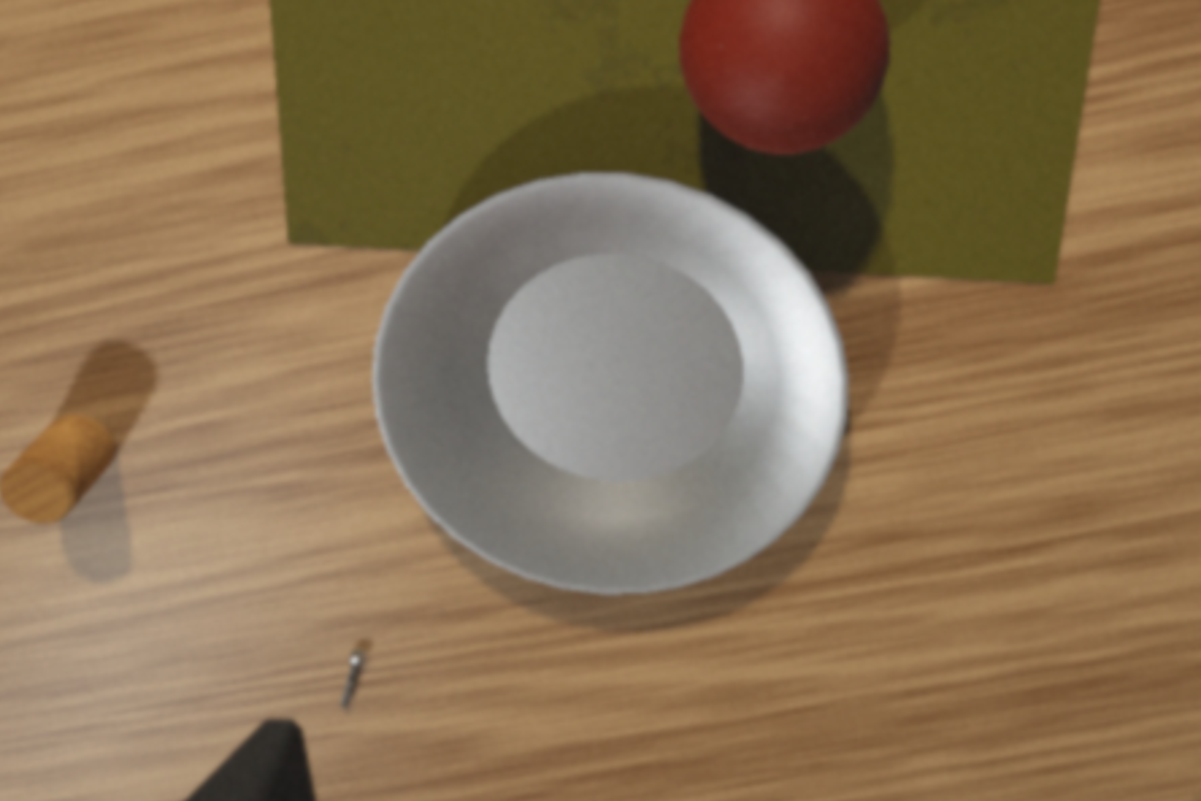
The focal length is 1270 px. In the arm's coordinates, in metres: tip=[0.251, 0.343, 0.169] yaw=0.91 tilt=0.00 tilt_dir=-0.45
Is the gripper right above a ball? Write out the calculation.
Ball: at (785, 47)
Where the gripper would land: (746, 90)
Gap right in the picture ≈ 0.010 m
Gap up in the picture ≈ 0.012 m
Picture right, in the arm's axes = (cos(yaw), sin(yaw)) = (cos(0.91), sin(0.91)) = (0.614, 0.790)
Picture up, in the arm's axes = (-sin(yaw), cos(yaw)) = (-0.790, 0.614)
Move = gap right × picture right + gap up × picture up = 0.010 × (0.614, 0.790) + 0.012 × (-0.790, 0.614) = (-0.003, 0.015) m
Goal = tip + move = (0.251, 0.343) + (-0.003, 0.015) = (0.248, 0.358) m
Distance to move = √((-0.003)² + 0.015²) = 0.015 m
Lined up (within 0.02 m)? 0.015 < 0.02, so yes
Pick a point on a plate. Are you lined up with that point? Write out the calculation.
Plate: at (609, 382)
Where the gripper would land: (746, 90)
Gap right in the picture ≈ -0.050 m
Gap up in the picture ≈ -0.113 m
Picture right, in the arm's axes = (cos(yaw), sin(yaw)) = (cos(0.91), sin(0.91)) = (0.614, 0.790)
Picture up, in the arm's axes = (-sin(yaw), cos(yaw)) = (-0.790, 0.614)
Move = gap right × picture right + gap up × picture up = -0.050 × (0.614, 0.790) + (-0.113) × (-0.790, 0.614) = (0.059, -0.109) m
Goal = tip + move = (0.251, 0.343) + (0.059, -0.109) = (0.310, 0.234) m
Distance to move = √(0.059² + (-0.109)²) = 0.124 m
Lined up (within 0.02 m)? 0.124 ≥ 0.02, so no
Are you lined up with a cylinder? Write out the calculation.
Cylinder: at (58, 469)
Where the gripper would land: (746, 90)
Gap right in the picture ≈ -0.225 m
Gap up in the picture ≈ -0.124 m
Picture right, in the arm's axes = (cos(yaw), sin(yaw)) = (cos(0.91), sin(0.91)) = (0.614, 0.790)
Picture up, in the arm's axes = (-sin(yaw), cos(yaw)) = (-0.790, 0.614)
Move = gap right × picture right + gap up × picture up = -0.225 × (0.614, 0.790) + (-0.124) × (-0.790, 0.614) = (-0.040, -0.254) m
Goal = tip + move = (0.251, 0.343) + (-0.040, -0.254) = (0.211, 0.089) m
Distance to move = √((-0.040)² + (-0.254)²) = 0.257 m
Lined up (within 0.02 m)? 0.257 ≥ 0.02, so no
